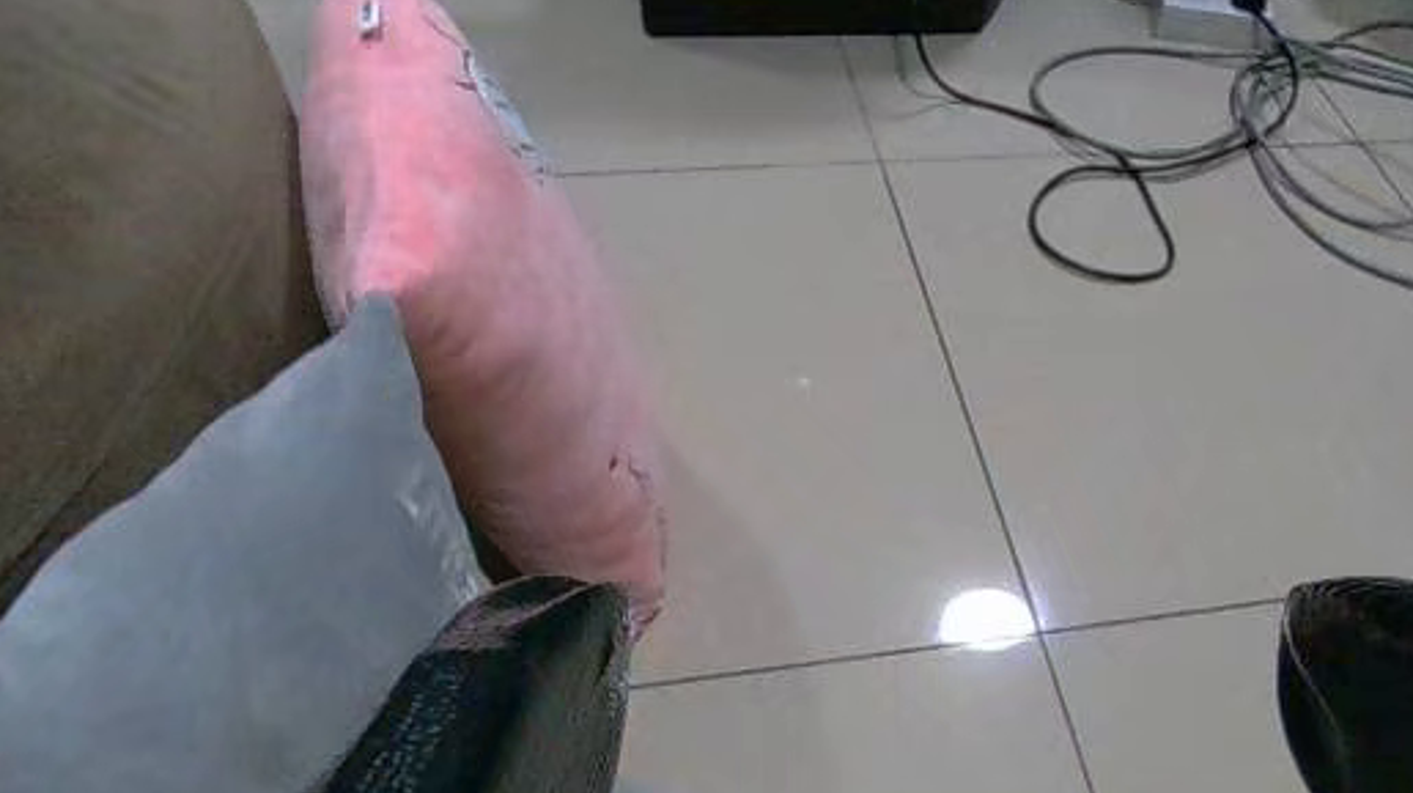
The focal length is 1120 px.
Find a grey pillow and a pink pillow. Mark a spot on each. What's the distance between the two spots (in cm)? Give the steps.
Grey pillow: at (215, 673), depth ~ 34.8 cm
Pink pillow: at (473, 286), depth ~ 48.9 cm
Difference across the image ~ 15.4 cm
Depth difference = 48.9 - 34.8 = 14.1 cm
Total distance = sqrt(difference across the image**2 + depth difference**2) = sqrt(15.4**2 + 14.1**2) = 20.9 cm
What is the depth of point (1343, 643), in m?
0.093
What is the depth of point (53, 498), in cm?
39.4
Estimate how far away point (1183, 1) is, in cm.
122.6
